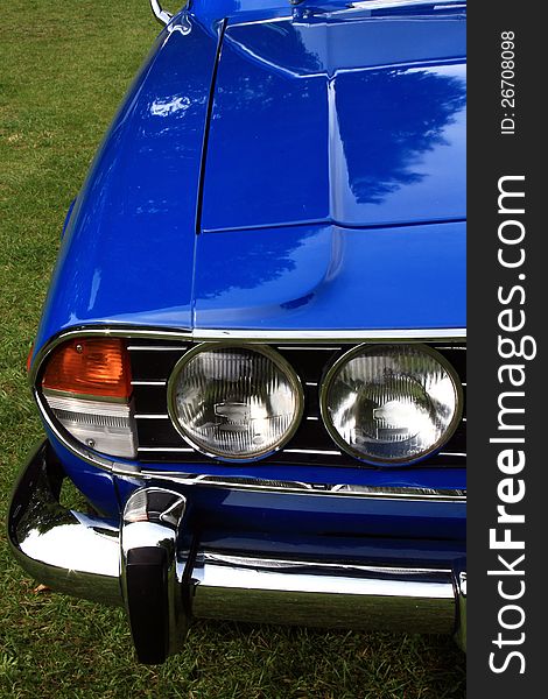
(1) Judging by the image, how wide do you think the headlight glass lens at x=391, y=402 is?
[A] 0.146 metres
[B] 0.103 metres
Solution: [A]
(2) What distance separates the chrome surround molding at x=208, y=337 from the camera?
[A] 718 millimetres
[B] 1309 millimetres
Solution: [B]
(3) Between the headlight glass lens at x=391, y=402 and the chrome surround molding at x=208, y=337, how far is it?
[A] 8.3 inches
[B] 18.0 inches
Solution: [A]
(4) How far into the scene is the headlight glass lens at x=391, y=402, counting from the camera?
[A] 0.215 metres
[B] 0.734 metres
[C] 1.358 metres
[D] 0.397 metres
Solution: [C]
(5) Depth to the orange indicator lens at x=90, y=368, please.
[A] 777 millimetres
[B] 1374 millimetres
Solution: [B]
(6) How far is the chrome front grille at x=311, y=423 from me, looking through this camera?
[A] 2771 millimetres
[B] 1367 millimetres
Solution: [B]
